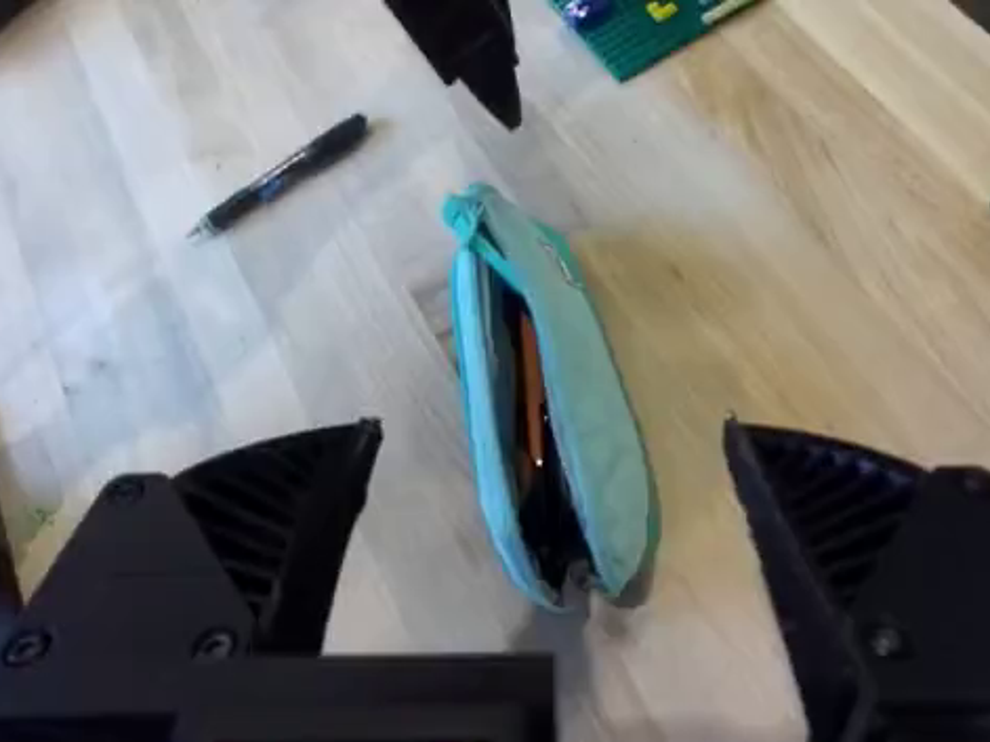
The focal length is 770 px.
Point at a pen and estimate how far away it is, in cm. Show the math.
Pixel: (333, 146)
Edge pixels: (188, 236), (366, 124)
Size in pixels = √((366 - 188)² + (236 - 124)²) = 210 px
Real size ≈ 14.7 cm
Distance from the camera = focal length · real size / size in pixels = 770 · 14.7 / 210 = 53.9 cm
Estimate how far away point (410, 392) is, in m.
0.464
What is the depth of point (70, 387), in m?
0.505
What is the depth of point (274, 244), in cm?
52.2
